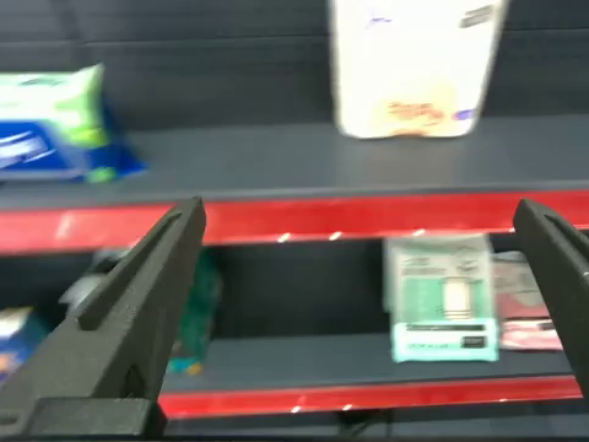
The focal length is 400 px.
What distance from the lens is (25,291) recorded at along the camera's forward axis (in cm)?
80.7

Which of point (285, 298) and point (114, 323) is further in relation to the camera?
point (285, 298)

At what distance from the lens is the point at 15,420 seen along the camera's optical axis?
0.067m

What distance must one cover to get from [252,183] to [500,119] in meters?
0.307

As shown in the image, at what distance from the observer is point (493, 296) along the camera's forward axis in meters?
0.659

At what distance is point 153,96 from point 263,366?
456 millimetres

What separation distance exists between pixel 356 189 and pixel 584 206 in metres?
0.216

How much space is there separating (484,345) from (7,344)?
2.555ft

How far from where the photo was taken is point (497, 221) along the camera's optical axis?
1.205 feet

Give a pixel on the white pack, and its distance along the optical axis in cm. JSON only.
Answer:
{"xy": [416, 64], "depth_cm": 39.0}

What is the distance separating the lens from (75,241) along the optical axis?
42.0 cm

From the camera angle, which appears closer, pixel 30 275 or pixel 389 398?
pixel 389 398

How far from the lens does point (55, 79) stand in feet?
1.274

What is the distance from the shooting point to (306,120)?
1.617ft

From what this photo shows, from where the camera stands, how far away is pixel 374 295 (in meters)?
0.768

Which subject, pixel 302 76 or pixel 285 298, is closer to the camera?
pixel 302 76

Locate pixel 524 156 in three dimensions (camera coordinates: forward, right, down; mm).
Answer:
(402, 238, -67)

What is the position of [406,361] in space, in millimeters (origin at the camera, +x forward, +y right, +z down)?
(664, 188, 237)
